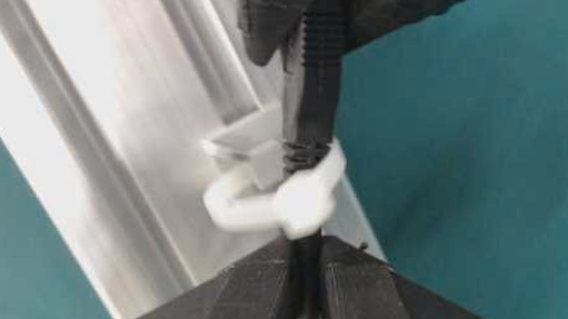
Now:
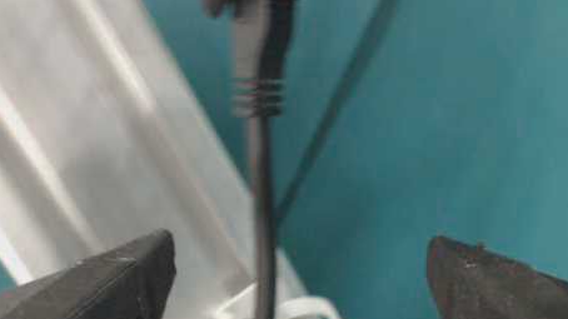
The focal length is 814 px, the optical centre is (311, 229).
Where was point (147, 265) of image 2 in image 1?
on the gripper
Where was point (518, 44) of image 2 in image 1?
out of view
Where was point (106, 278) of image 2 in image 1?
on the gripper
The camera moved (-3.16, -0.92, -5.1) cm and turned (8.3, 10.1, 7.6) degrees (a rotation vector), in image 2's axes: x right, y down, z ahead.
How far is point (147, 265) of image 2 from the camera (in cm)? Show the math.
In image 1: it moves with the camera, so can't triangulate
Estimated depth ≈ 14.0 cm
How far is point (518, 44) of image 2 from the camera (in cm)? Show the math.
In image 1: out of view, so can't triangulate
Estimated depth ≈ 29.0 cm
